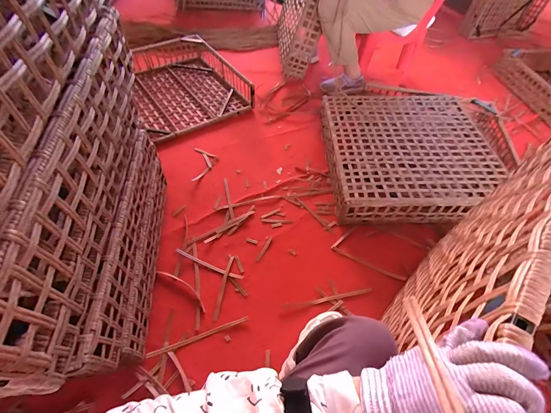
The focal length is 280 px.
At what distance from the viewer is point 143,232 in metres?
0.774

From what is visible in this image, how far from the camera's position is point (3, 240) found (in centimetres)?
27.5

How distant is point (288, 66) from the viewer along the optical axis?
159.2 cm

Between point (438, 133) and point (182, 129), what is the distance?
1.134 m

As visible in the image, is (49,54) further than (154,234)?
No

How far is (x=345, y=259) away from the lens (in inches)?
37.49

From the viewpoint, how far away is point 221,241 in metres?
0.949

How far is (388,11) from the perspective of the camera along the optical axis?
1272 millimetres

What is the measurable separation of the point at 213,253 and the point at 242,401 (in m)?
0.719

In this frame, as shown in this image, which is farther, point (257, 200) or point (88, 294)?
point (257, 200)

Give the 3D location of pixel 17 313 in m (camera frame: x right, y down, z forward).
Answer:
(-0.263, 0.110, 0.282)

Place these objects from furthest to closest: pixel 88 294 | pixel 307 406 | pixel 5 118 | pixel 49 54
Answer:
pixel 88 294
pixel 49 54
pixel 5 118
pixel 307 406

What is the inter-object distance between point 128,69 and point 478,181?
1135 mm

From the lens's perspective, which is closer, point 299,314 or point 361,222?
point 299,314

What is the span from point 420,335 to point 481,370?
0.043 metres

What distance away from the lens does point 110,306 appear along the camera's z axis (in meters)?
0.566

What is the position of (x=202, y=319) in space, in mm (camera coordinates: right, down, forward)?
(-211, 325, 794)

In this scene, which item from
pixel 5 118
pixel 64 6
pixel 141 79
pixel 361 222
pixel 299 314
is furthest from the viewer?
pixel 141 79

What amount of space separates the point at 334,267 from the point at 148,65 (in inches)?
58.44

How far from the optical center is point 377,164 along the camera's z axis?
1.026 metres

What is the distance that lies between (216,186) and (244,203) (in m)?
0.145

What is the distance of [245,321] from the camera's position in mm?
804

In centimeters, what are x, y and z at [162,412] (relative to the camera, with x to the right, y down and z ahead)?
(-8.7, 15.9, 21.2)
